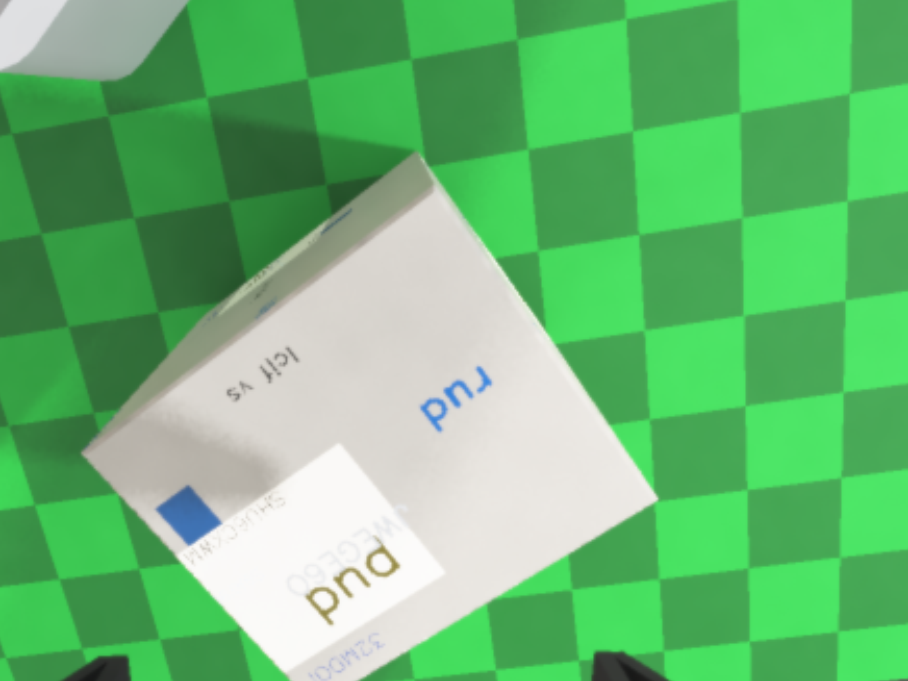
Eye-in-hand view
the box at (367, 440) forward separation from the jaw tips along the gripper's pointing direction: 4.2 cm
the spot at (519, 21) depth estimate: 20.0 cm
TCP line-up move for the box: 0.1 cm right / 1.3 cm up
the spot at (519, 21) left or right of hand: right
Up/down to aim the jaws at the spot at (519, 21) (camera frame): up
